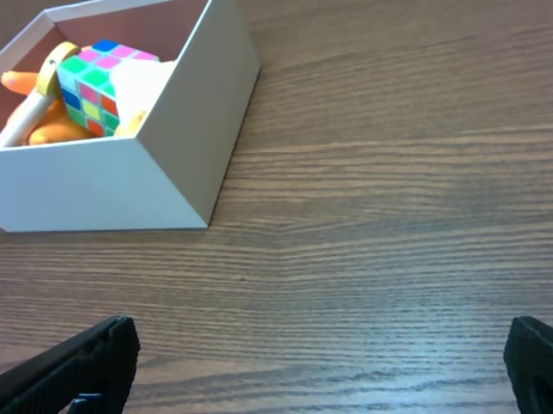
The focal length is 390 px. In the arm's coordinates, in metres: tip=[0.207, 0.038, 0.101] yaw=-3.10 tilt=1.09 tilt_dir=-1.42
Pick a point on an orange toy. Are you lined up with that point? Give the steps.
Orange toy: at (58, 128)
Spot straight below the gripper: (365, 412)
Error right in the image ~ -0.222 m
Error up in the image ~ 0.195 m
Image right, in the arm's axes = (cos(yaw), sin(yaw)) = (cos(-3.10), sin(-3.10)) = (-0.999, -0.042)
Image up, in the arm's axes = (-sin(yaw), cos(yaw)) = (0.042, -0.999)
Move = error right * image right + error up * image up = -0.222 * (-0.999, -0.042) + 0.195 * (0.042, -0.999) = (0.230, -0.185) m
Target = tip + move = (0.207, 0.038) + (0.230, -0.185) = (0.437, -0.147) m
Distance to move = sqrt(0.230**2 + (-0.185)**2) = 0.295 m
Lined up (within 0.02 m)? 0.295 >= 0.02, so no
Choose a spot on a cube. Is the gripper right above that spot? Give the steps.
Cube: at (84, 68)
Spot straight below the gripper: (365, 412)
Error right in the image ~ -0.185 m
Error up in the image ~ 0.219 m
Image right, in the arm's axes = (cos(yaw), sin(yaw)) = (cos(-3.10), sin(-3.10)) = (-0.999, -0.042)
Image up, in the arm's axes = (-sin(yaw), cos(yaw)) = (0.042, -0.999)
Move = error right * image right + error up * image up = -0.185 * (-0.999, -0.042) + 0.219 * (0.042, -0.999) = (0.194, -0.211) m
Target = tip + move = (0.207, 0.038) + (0.194, -0.211) = (0.401, -0.173) m
Distance to move = sqrt(0.194**2 + (-0.211)**2) = 0.287 m
Lined up (within 0.02 m)? 0.287 >= 0.02, so no
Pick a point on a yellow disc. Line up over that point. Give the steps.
Yellow disc: at (47, 85)
Spot straight below the gripper: (365, 412)
Error right in the image ~ -0.218 m
Error up in the image ~ 0.214 m
Image right, in the arm's axes = (cos(yaw), sin(yaw)) = (cos(-3.10), sin(-3.10)) = (-0.999, -0.042)
Image up, in the arm's axes = (-sin(yaw), cos(yaw)) = (0.042, -0.999)
Move = error right * image right + error up * image up = -0.218 * (-0.999, -0.042) + 0.214 * (0.042, -0.999) = (0.227, -0.205) m
Target = tip + move = (0.207, 0.038) + (0.227, -0.205) = (0.434, -0.167) m
Distance to move = sqrt(0.227**2 + (-0.205)**2) = 0.306 m
Lined up before the move (within 0.02 m)? 0.306 >= 0.02, so no
